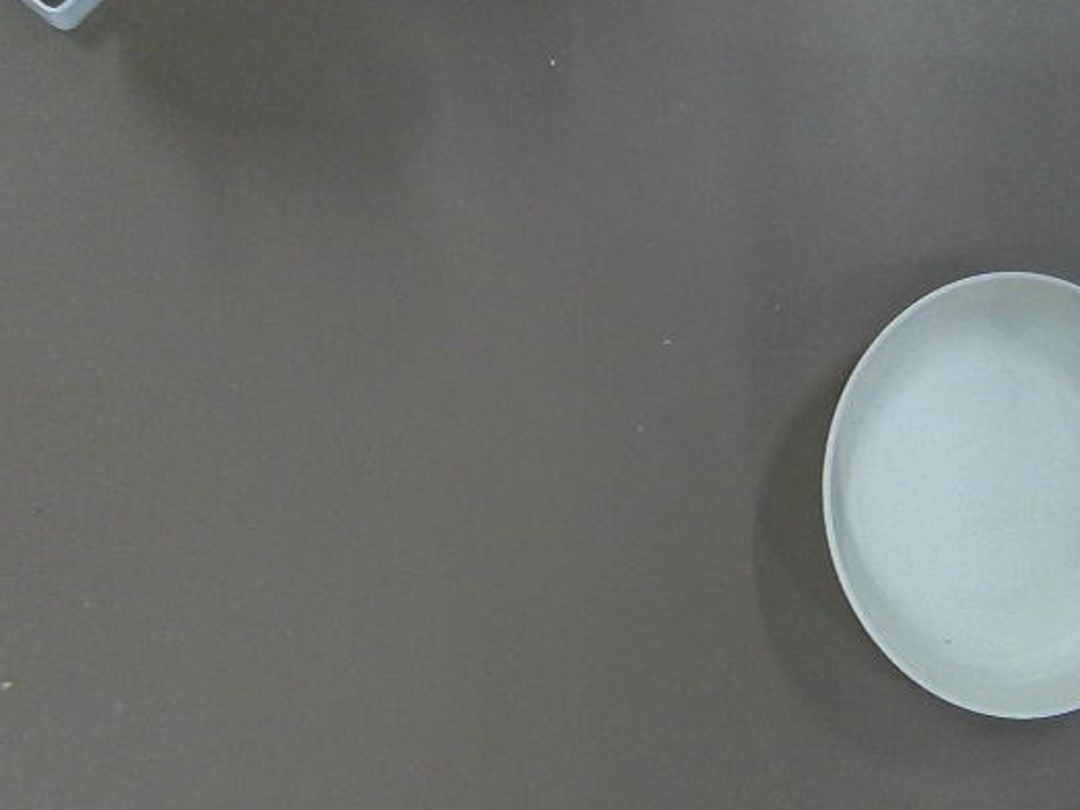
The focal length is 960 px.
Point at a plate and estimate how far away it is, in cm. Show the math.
Pixel: (1017, 495)
Endpoints: (1016, 273), (1016, 718)
Size in pixels = 718 - 273 = 445 px
Real size ≈ 20.3 cm
Depth = focal length * real size / size in pixels = 960 * 20.3 / 445 = 43.8 cm
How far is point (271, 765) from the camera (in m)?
0.363
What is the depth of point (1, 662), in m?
0.342
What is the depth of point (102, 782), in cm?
34.8
